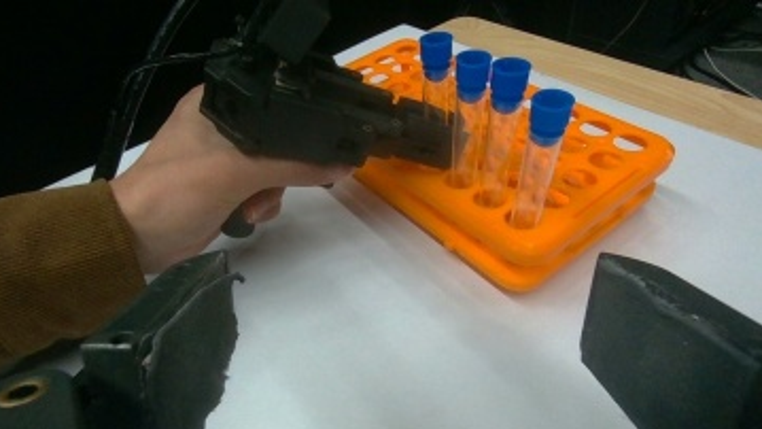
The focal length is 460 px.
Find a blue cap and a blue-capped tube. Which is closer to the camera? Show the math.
Blue cap: pixel (474, 58), depth ≈ 20.7 cm
Blue-capped tube: pixel (552, 100), depth ≈ 18.6 cm
Depths: 18.6 < 20.7
Answer: blue-capped tube
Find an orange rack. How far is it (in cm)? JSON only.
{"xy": [614, 153], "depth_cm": 25.8}
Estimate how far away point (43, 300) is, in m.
0.221
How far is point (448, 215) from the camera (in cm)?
26.2
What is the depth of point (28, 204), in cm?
22.1
